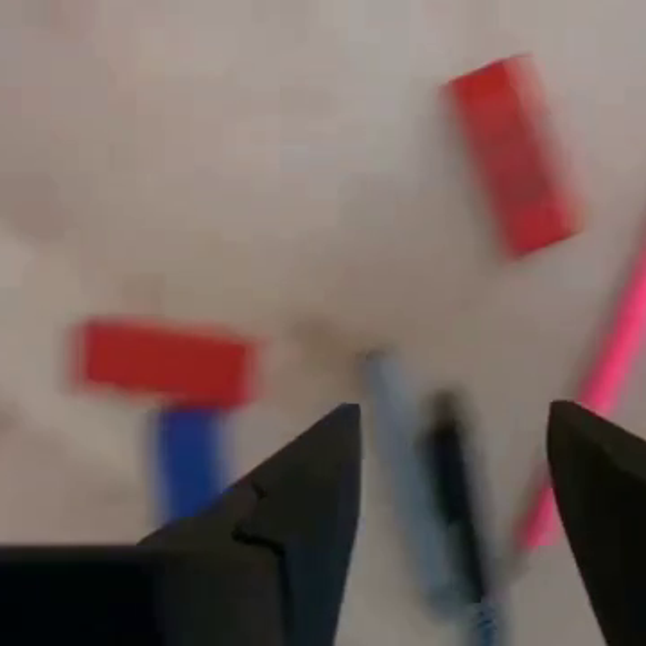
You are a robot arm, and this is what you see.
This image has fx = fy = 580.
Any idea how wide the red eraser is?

Somewhere near 0.9 inches.

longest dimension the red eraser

2.0 inches, roughly.

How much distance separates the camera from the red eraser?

Approximately 6.2 inches.

